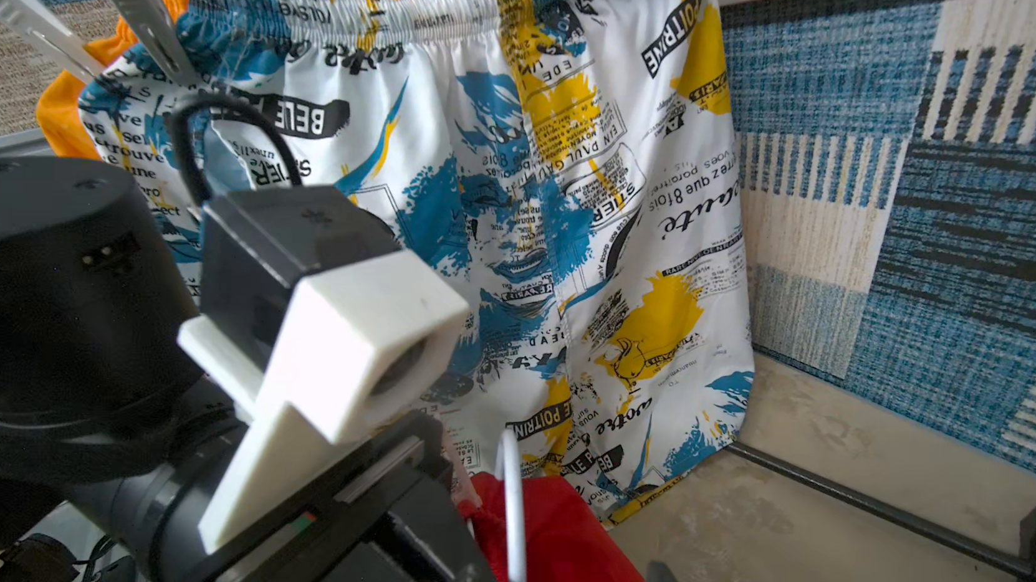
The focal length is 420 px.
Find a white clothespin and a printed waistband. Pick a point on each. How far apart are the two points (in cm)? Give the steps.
White clothespin: at (73, 60), depth ≈ 23.2 cm
Printed waistband: at (368, 19), depth ≈ 22.7 cm
Difference across the image ≈ 16.6 cm
Depth difference = 23.2 - 22.7 = 0.5 cm
Distance = √(difference across the image² + depth difference²) = √(16.6² + 0.5²) = 16.6 cm
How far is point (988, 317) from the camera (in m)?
0.376
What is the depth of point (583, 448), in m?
0.454
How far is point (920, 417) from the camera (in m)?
0.459
